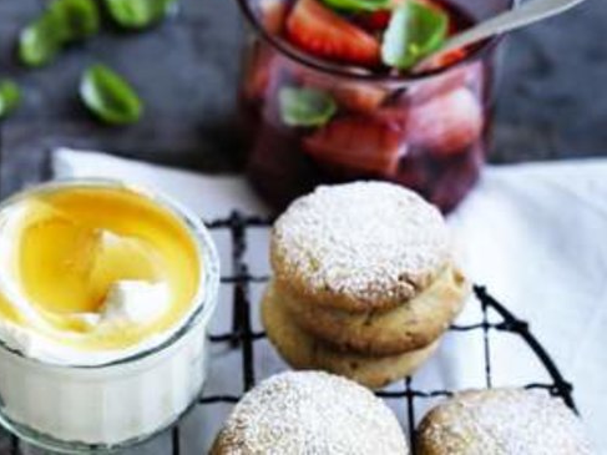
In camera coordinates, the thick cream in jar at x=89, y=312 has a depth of 733 millimetres.
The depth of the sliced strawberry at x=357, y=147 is 813 millimetres.
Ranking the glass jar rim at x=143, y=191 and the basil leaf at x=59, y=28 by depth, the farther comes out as the basil leaf.
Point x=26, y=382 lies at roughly 740 millimetres from the camera.
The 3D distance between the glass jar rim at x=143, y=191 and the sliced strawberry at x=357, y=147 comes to 81 millimetres.
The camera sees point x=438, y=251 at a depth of 749 millimetres.
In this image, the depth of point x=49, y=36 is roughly 903 millimetres.
